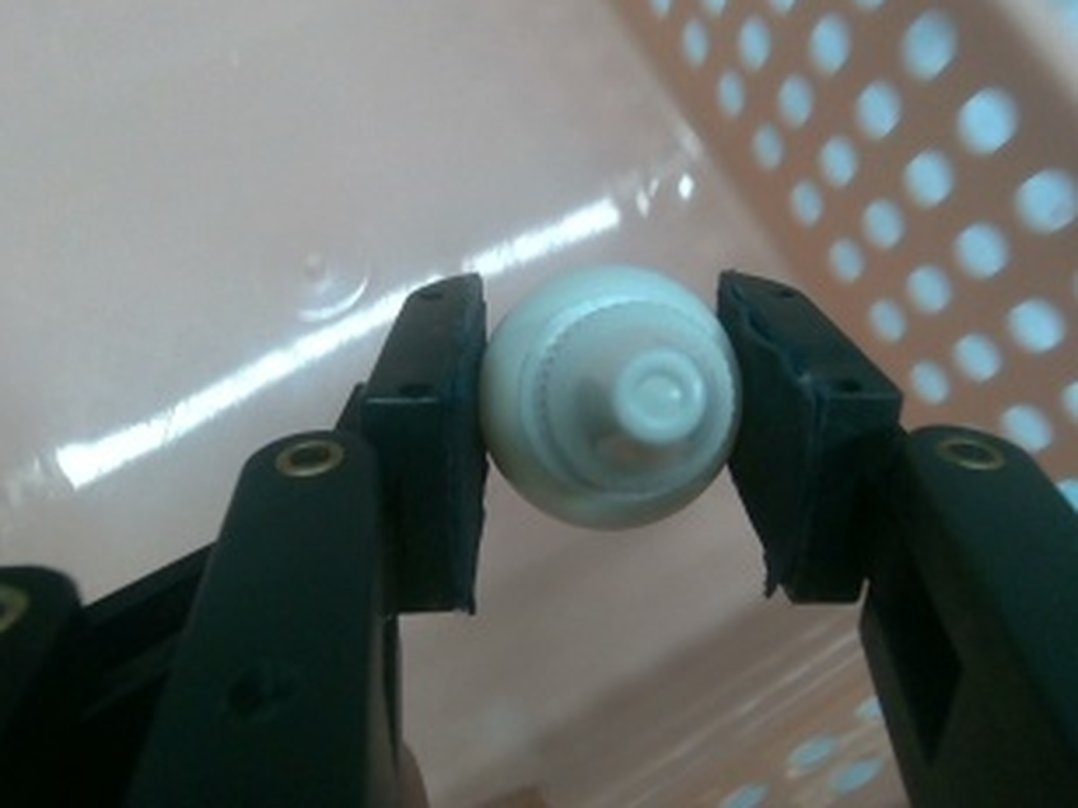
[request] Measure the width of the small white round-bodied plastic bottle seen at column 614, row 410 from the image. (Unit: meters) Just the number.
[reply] 0.031
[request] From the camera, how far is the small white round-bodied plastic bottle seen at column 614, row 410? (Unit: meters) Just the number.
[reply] 0.086
